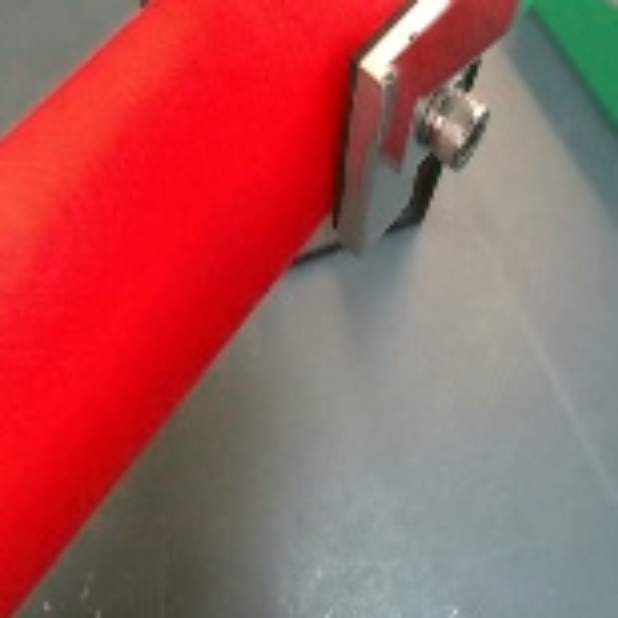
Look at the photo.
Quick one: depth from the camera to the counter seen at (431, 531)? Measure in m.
0.24 meters
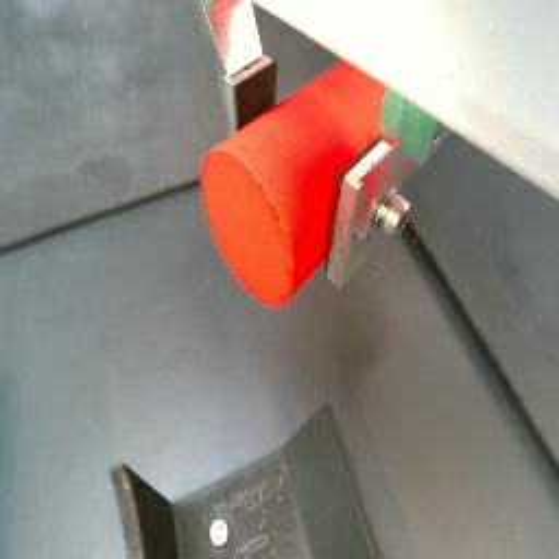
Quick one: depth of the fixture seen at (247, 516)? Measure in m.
0.20 meters
